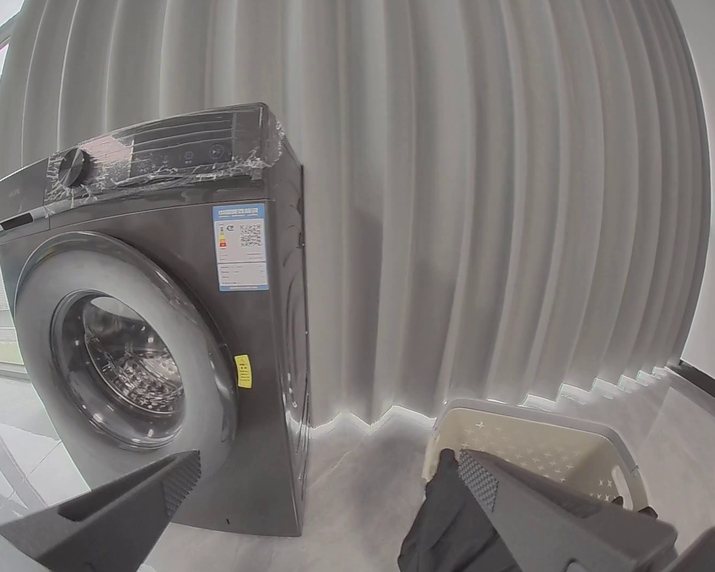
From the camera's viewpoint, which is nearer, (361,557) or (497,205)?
(361,557)

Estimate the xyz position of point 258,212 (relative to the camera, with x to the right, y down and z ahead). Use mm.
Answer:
(-119, -91, 325)

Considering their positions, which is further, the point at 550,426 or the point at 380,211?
the point at 380,211

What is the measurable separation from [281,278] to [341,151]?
1.775ft

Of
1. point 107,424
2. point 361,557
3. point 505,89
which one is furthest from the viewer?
point 505,89

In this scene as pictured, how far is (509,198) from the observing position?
798 mm

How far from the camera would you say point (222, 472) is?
0.408 meters

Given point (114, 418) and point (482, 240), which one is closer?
point (114, 418)

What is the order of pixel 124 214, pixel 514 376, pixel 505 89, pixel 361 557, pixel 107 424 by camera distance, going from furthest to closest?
1. pixel 514 376
2. pixel 505 89
3. pixel 361 557
4. pixel 107 424
5. pixel 124 214

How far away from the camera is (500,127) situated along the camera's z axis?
30.12 inches

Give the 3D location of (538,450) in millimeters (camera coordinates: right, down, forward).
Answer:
(390, 334, 474)

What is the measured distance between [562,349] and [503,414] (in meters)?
0.697

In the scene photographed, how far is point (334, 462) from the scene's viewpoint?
0.745 metres

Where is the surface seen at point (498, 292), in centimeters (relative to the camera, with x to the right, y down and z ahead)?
(45.5, 1.6, 86.2)

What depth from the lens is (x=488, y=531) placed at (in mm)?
258

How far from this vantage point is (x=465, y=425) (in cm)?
53.2

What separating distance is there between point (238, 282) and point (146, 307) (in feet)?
0.440

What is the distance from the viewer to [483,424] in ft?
1.702

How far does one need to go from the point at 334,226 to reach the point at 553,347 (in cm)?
95.7

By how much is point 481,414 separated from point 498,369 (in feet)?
1.733

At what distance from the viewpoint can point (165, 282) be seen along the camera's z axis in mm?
293

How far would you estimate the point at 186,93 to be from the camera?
2.145 feet

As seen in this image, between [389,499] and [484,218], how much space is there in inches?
34.07
